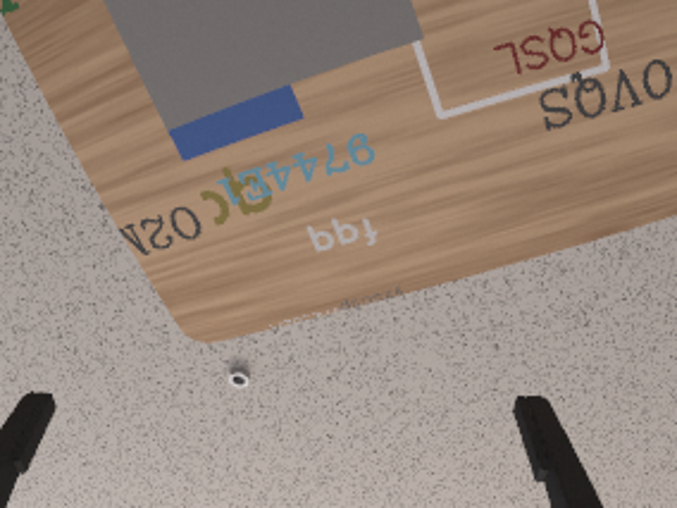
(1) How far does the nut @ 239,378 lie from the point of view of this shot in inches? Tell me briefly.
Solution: Approximately 11.6 inches.
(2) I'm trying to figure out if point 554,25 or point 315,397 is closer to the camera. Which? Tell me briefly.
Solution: Point 554,25, by the look of it.
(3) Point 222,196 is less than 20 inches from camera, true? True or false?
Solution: True
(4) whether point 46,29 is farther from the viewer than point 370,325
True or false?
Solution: False
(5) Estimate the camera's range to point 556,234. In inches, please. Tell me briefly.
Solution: Roughly 9.5 inches from the viewpoint.
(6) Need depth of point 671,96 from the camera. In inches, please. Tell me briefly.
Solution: Maybe 8.1 inches.
